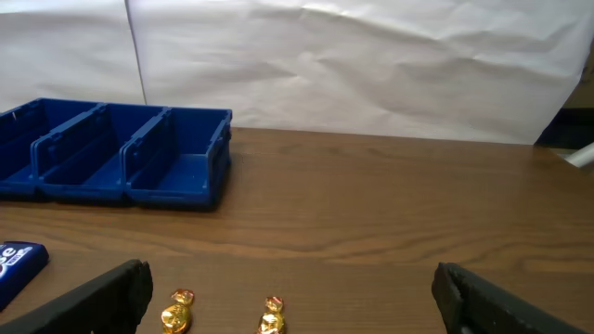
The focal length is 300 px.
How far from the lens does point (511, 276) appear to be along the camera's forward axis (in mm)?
318

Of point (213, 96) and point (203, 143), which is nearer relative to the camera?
point (203, 143)

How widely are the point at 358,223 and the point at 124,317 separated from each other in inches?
12.64

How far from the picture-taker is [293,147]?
0.549m

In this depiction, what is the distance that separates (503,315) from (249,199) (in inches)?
13.99

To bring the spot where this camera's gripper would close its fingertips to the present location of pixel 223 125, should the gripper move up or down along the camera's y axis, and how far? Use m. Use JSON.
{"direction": "up", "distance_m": 0.089}

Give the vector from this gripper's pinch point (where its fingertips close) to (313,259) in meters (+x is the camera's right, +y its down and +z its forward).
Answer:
(0.019, 0.064, 0.222)

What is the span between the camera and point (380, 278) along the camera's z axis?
305mm

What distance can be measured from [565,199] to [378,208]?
0.985 ft

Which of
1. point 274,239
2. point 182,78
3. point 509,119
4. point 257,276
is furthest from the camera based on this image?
point 509,119

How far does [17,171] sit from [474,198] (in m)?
0.645

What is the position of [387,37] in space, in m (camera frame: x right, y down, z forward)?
(0.160, -0.231, 0.527)

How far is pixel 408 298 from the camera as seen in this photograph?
11.26 inches

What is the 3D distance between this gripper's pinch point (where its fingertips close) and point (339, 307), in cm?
20.1

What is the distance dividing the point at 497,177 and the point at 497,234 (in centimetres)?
16.5

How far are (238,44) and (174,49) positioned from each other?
0.115 m

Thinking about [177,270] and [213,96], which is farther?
[213,96]

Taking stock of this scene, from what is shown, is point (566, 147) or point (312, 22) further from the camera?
point (566, 147)

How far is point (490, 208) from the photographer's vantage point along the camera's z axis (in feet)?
1.388

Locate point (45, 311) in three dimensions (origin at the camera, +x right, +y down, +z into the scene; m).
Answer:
(-0.051, 0.029, 0.062)

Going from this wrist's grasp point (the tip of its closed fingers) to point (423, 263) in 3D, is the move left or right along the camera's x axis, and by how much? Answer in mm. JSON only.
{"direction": "right", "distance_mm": 138}

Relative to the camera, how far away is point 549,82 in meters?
0.568

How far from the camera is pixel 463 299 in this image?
8.3 cm

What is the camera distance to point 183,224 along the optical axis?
35.5 cm

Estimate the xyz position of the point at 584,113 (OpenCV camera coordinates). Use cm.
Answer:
(72.3, -14.1, 75.6)

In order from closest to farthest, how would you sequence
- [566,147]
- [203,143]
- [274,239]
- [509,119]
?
[274,239] → [203,143] → [509,119] → [566,147]

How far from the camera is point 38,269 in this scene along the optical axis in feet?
0.932
